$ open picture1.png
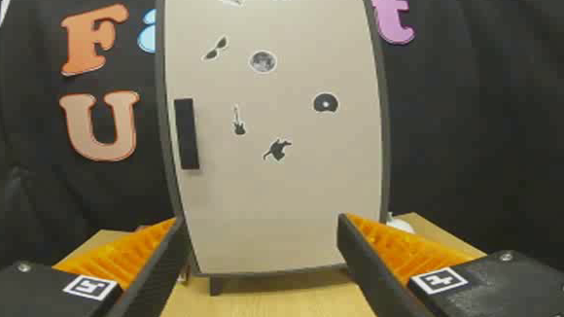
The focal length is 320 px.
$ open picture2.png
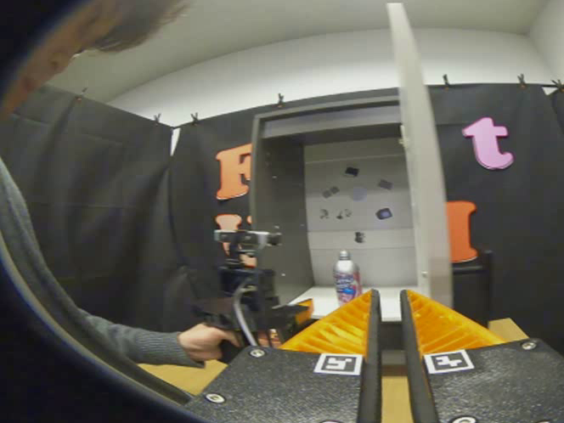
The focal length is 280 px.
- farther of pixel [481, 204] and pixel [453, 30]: Pixel [453, 30]
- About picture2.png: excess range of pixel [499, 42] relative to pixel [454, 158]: 0.164 m
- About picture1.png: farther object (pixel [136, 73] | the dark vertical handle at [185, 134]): Pixel [136, 73]
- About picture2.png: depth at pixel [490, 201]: 0.860 m
